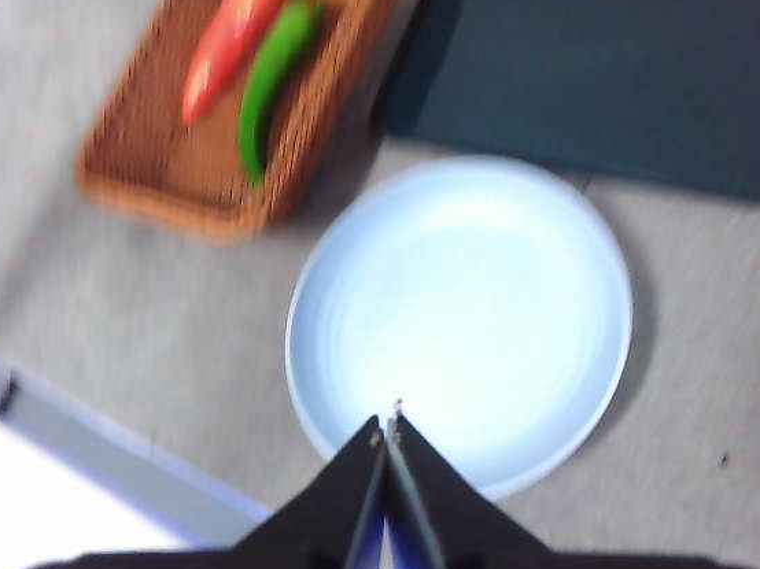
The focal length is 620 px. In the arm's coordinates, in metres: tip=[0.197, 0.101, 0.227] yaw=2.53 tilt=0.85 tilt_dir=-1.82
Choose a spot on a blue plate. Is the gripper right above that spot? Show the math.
Blue plate: at (458, 316)
Where the gripper would land: (547, 534)
Gap right in the picture ≈ -0.039 m
Gap up in the picture ≈ 0.122 m
Picture right, in the arm's axes = (cos(yaw), sin(yaw)) = (cos(2.53), sin(2.53)) = (-0.819, 0.574)
Picture up, in the arm's axes = (-sin(yaw), cos(yaw)) = (-0.574, -0.819)
Move = gap right × picture right + gap up × picture up = -0.039 × (-0.819, 0.574) + 0.122 × (-0.574, -0.819) = (-0.038, -0.122) m
Target = tip + move = (0.197, 0.101) + (-0.038, -0.122) = (0.159, -0.021) m
Length of the move = √((-0.038)² + (-0.122)²) = 0.128 m
Lined up (within 0.02 m)? 0.128 ≥ 0.02, so no
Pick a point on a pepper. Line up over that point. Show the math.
Pepper: at (269, 78)
Where the gripper would land: (547, 534)
Gap right in the picture ≈ -0.164 m
Gap up in the picture ≈ 0.315 m
Picture right, in the arm's axes = (cos(yaw), sin(yaw)) = (cos(2.53), sin(2.53)) = (-0.819, 0.574)
Picture up, in the arm's axes = (-sin(yaw), cos(yaw)) = (-0.574, -0.819)
Move = gap right × picture right + gap up × picture up = -0.164 × (-0.819, 0.574) + 0.315 × (-0.574, -0.819) = (-0.046, -0.352) m
Target = tip + move = (0.197, 0.101) + (-0.046, -0.352) = (0.151, -0.251) m
Length of the move = √((-0.046)² + (-0.352)²) = 0.355 m
Lined up to begin with (within 0.02 m)? 0.355 ≥ 0.02, so no
